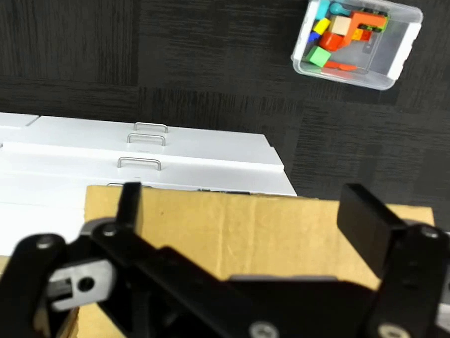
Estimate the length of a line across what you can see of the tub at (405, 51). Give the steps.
Real size ≈ 34.5 cm
Opposite edges: (300, 28), (409, 51)
Apparent size = √((409 − 300)² + (51 − 28)²) = 111 px
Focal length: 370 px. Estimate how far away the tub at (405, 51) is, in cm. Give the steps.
Distance = focal length × real size / apparent size = 370 × 34.5 / 111 = 115.0 cm
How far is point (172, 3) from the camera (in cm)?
121.3
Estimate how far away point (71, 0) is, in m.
1.23
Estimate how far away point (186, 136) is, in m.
1.18
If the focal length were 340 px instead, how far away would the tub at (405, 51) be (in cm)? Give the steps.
Distance = focal length × real size / apparent size = 340 × 34.5 / 111 = 105.7 cm
